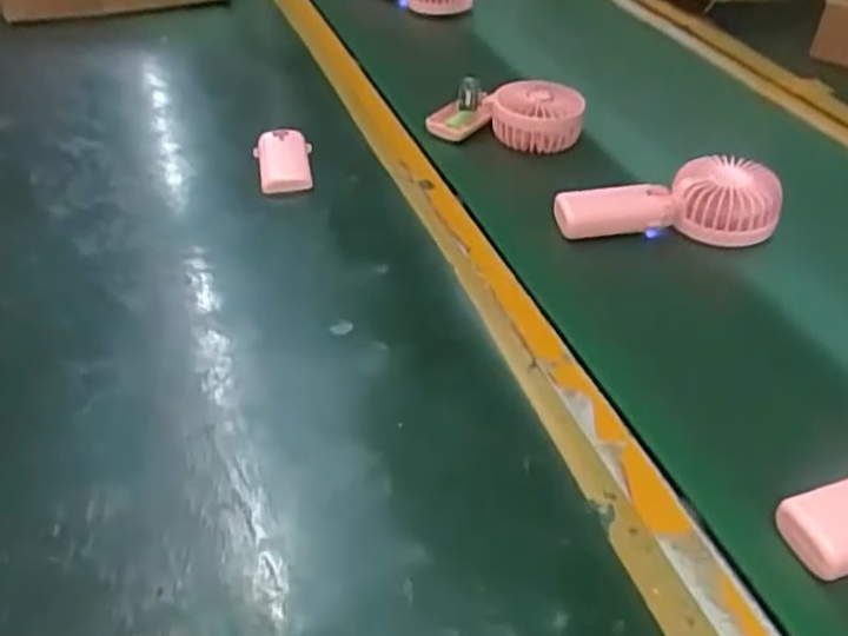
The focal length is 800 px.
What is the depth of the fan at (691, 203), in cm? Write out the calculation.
Opposite edges: (554, 196), (782, 208)
True span ≈ 18.6 cm
Span in the image = sqrt((782 - 554)^2 + (208 - 196)^2) = 228 px
Distance from the camera = focal length * true span / span in the image = 800 * 18.6 / 228 = 65.3 cm
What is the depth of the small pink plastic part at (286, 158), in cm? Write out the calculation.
Opposite edges: (283, 129), (283, 193)
True span ≈ 5.8 cm
Span in the image = 193 - 129 = 64 px
Distance from the camera = focal length * true span / span in the image = 800 * 5.8 / 64 = 72.5 cm
